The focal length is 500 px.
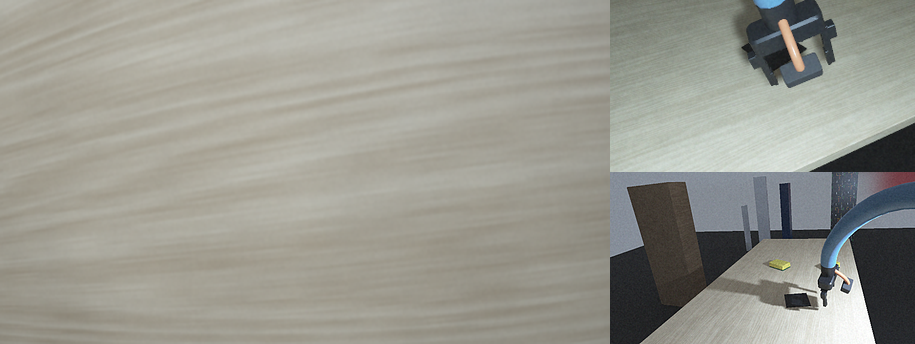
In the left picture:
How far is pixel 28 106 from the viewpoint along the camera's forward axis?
0.391 ft

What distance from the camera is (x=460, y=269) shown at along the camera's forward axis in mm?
113

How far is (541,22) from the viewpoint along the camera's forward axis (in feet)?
0.32

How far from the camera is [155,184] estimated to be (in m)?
0.12

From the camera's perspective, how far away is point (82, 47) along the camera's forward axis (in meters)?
0.11

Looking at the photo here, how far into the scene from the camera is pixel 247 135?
11.3cm
